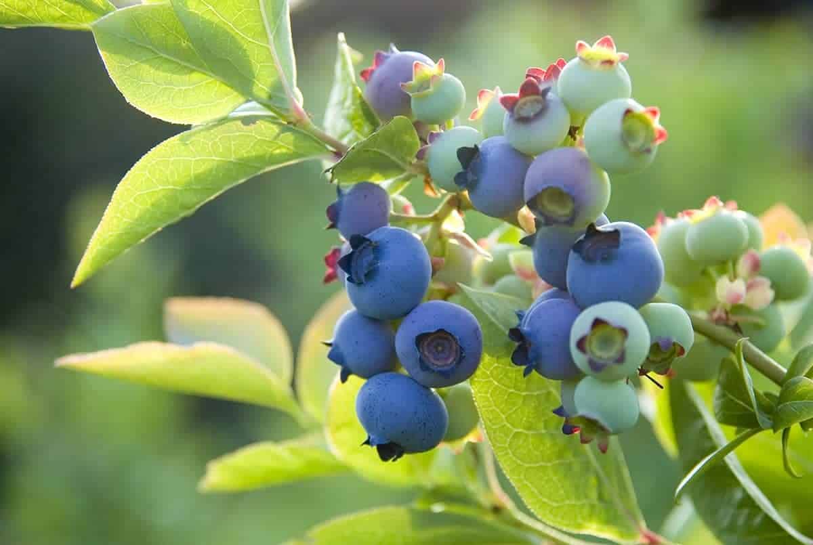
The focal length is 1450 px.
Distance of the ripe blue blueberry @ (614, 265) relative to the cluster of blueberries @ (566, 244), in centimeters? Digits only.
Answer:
1.1
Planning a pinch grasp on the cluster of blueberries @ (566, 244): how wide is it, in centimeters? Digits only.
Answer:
5.3
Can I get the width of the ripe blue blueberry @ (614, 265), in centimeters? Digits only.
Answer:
1.3
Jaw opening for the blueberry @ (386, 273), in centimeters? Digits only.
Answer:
1.4
